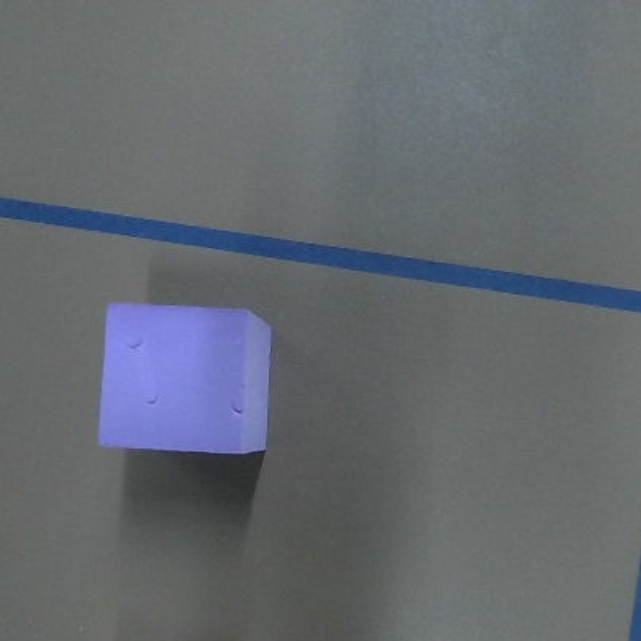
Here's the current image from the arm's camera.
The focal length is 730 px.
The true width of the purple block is 8 cm.
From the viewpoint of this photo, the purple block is 30 cm away.
